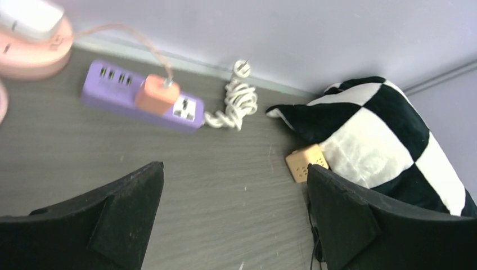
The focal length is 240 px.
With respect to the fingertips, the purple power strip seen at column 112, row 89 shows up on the left side of the frame.
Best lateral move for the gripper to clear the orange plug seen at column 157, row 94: right.
